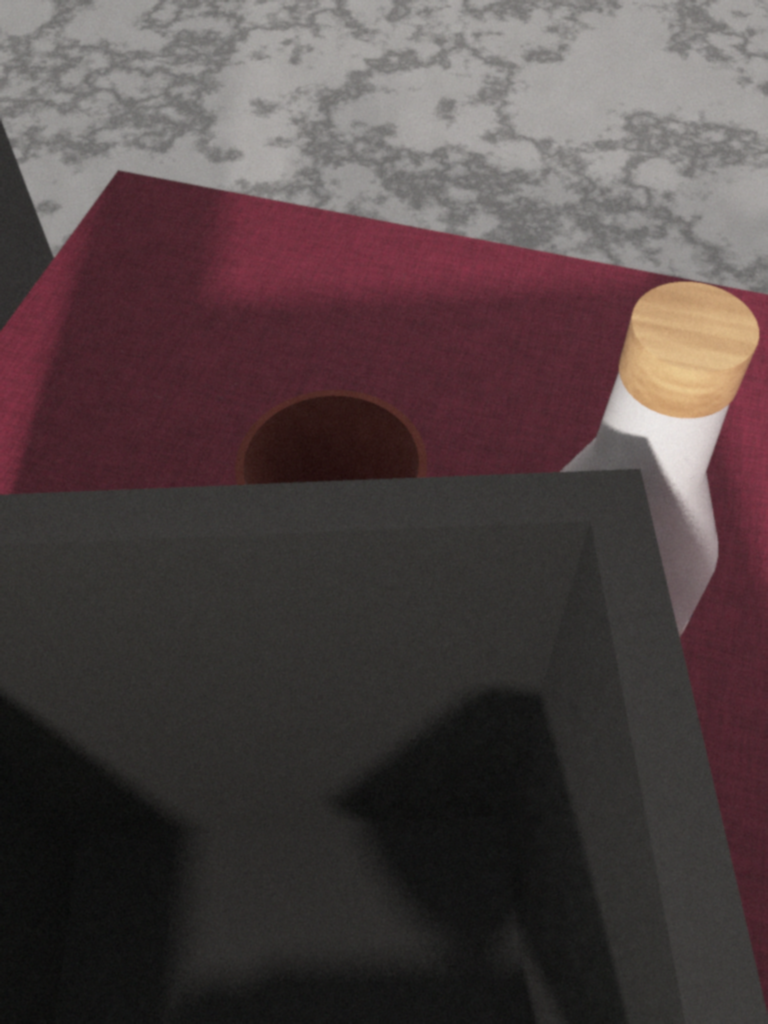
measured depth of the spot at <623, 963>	20.1 cm
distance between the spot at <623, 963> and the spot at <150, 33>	223.3 cm
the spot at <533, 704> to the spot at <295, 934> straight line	14.8 cm
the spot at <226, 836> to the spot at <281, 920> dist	4.0 cm
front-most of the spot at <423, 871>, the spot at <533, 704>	the spot at <533, 704>
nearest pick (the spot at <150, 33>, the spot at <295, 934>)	the spot at <295, 934>
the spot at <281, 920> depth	37.4 cm
